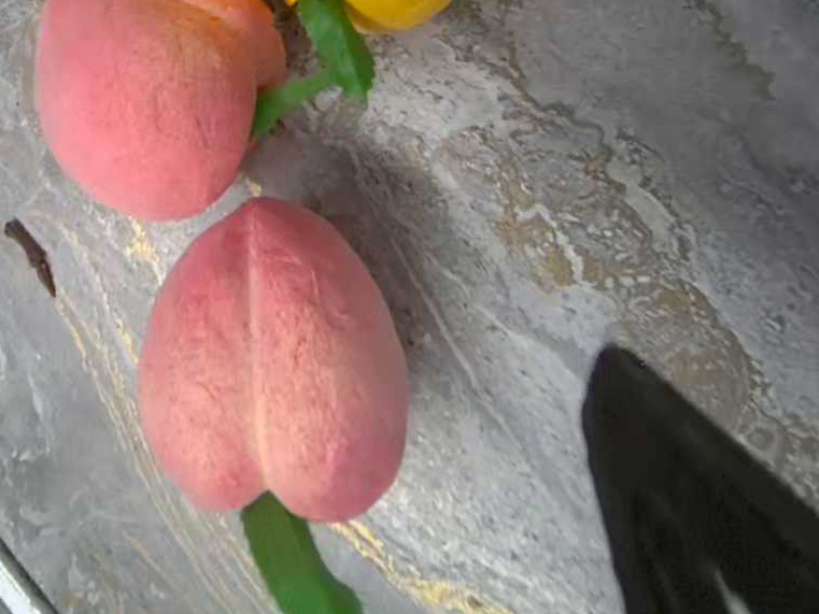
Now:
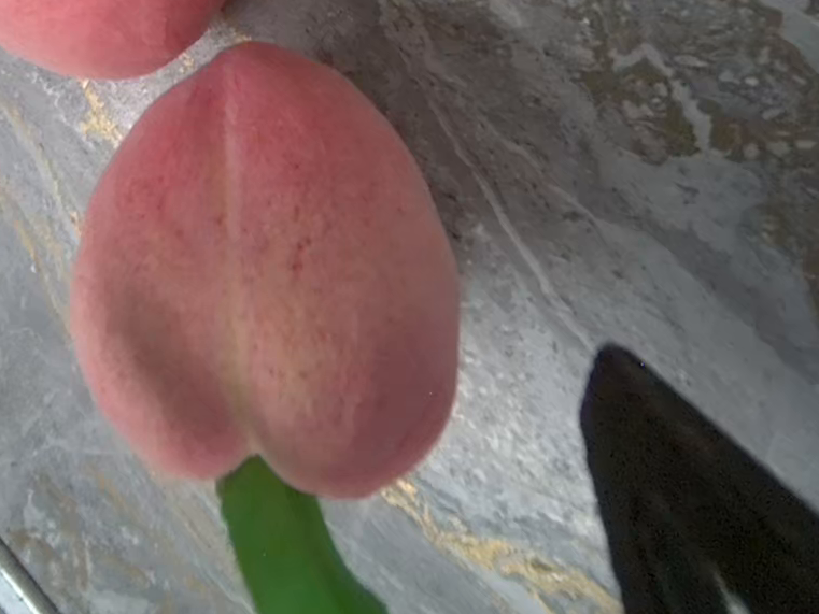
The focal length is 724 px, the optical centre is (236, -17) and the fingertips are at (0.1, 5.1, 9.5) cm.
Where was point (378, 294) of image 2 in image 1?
[349, 375]
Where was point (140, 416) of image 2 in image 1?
[191, 461]
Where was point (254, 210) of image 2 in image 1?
[269, 317]
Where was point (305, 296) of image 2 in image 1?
[302, 376]
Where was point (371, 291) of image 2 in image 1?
[345, 374]
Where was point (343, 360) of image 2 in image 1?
[326, 420]
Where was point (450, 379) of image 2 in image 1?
[400, 438]
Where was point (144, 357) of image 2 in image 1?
[195, 418]
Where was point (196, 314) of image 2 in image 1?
[230, 388]
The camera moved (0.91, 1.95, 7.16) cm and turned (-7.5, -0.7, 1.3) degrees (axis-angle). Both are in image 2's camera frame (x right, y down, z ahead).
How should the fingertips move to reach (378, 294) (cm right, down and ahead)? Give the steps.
In image 1: (349, 375)
Lens distortion: small, but non-square pixels can throw off triangulation
Estimated depth ≈ 10.4 cm
Right of the camera ≈ 2.0 cm
Down from the camera ≈ 4.2 cm
From the fingertips = (right, down, depth) - fingertips = (2.0, 4.2, 10.4) - (0.1, 5.1, 9.5) = (1.9, -0.9, 0.9) cm
Would the fingertips close on that exact spot? maybe
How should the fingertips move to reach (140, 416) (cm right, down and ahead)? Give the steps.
In image 1: (191, 461)
Lens distortion: small, but non-square pixels can throw off triangulation
Estimated depth ≈ 10.8 cm
Right of the camera ≈ -1.4 cm
Down from the camera ≈ 6.0 cm
From the fingertips = (right, down, depth) - fingertips = (-1.4, 6.0, 10.8) - (0.1, 5.1, 9.5) = (-1.5, 0.9, 1.3) cm
Would the fingertips close on that exact spot? maybe
